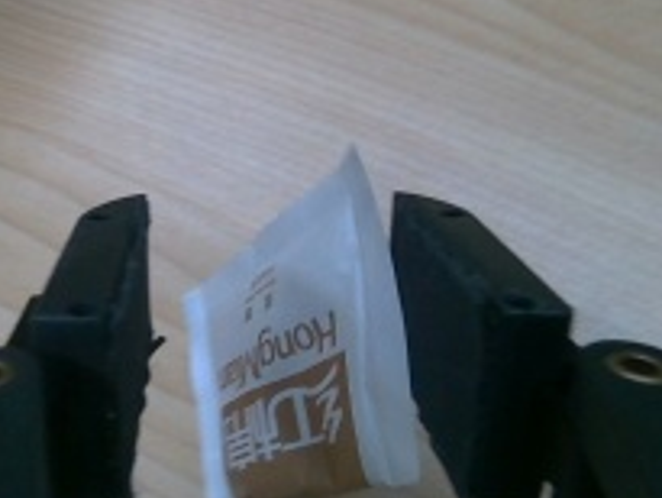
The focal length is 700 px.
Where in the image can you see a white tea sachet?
[301,386]

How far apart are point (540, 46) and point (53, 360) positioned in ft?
0.51

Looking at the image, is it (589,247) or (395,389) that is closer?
(395,389)

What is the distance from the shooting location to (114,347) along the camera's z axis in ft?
0.24

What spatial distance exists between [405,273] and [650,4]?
135mm

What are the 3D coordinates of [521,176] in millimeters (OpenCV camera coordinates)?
(43, -17, 173)

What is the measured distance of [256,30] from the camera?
0.19 metres

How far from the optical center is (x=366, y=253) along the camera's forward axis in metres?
0.10

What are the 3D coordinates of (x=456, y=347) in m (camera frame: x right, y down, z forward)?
(0.014, 0.011, 0.083)

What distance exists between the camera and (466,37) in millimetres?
190

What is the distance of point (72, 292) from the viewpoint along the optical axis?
0.242 feet

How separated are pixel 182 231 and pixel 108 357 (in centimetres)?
10.0

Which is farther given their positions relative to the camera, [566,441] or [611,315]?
[611,315]

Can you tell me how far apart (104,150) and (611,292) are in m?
0.12

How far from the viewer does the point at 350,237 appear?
0.10 meters

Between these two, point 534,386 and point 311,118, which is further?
point 311,118

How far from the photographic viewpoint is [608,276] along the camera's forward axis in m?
0.16

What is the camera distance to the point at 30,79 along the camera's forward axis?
0.19 m
